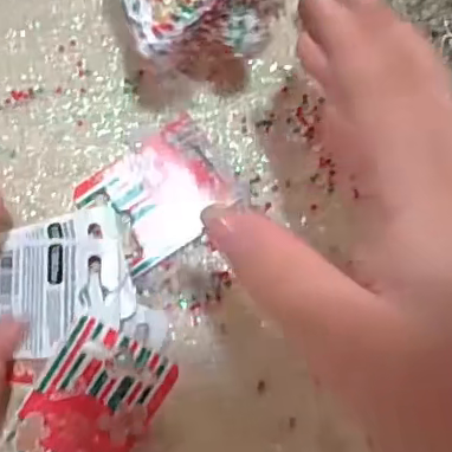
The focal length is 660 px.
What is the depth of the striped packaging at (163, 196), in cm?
26.9
